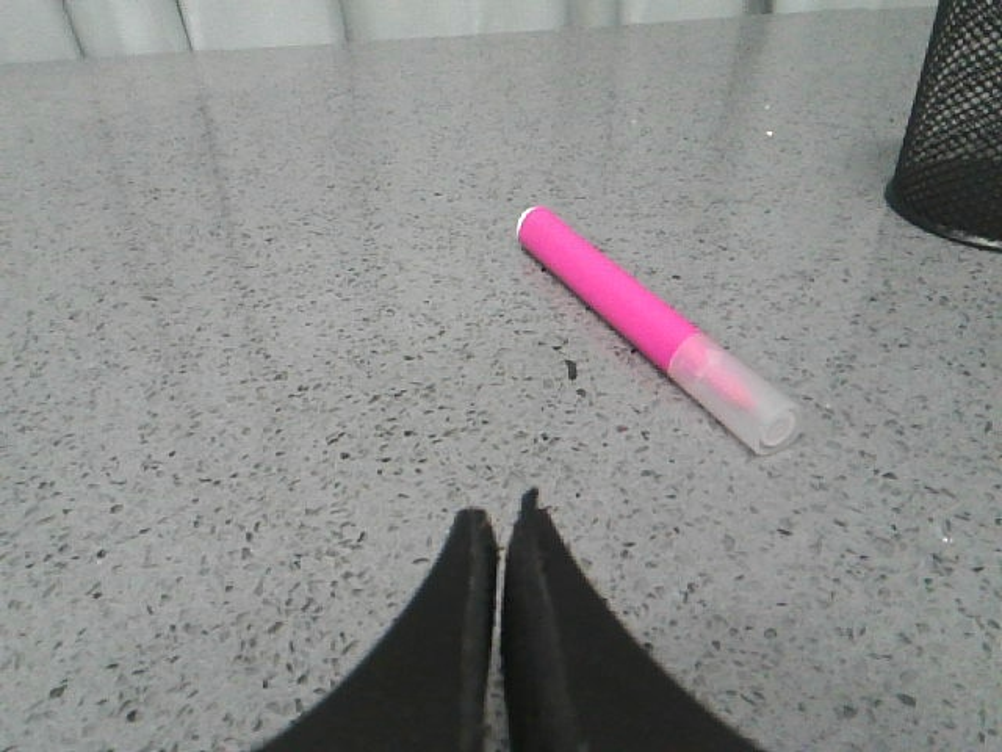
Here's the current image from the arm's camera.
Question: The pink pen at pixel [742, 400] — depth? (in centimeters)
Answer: 19.4 cm.

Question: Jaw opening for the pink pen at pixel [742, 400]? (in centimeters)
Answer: 1.5 cm.

